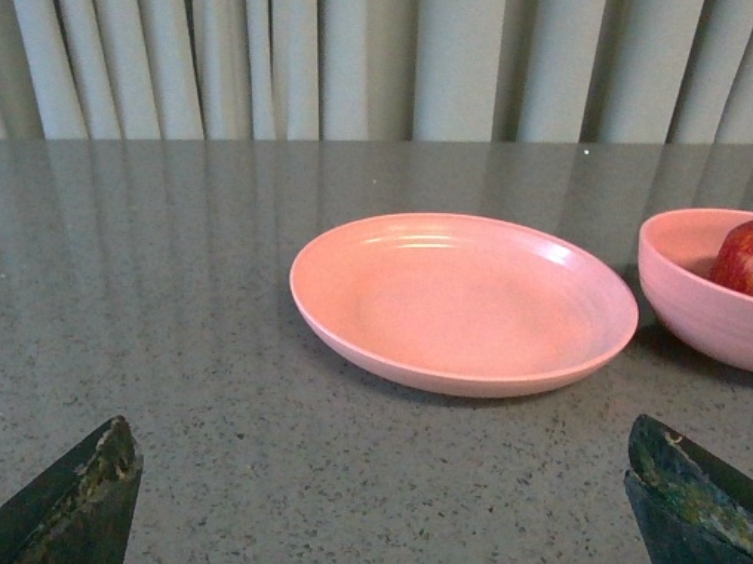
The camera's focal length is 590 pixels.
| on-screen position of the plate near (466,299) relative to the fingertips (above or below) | Above |
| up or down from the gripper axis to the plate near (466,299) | Down |
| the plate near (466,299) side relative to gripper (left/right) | Right |
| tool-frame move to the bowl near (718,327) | Right 0.19 meters, down 0.08 meters and forward 0.16 meters |
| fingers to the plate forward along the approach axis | 0.24 meters |
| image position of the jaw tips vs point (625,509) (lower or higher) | Higher |
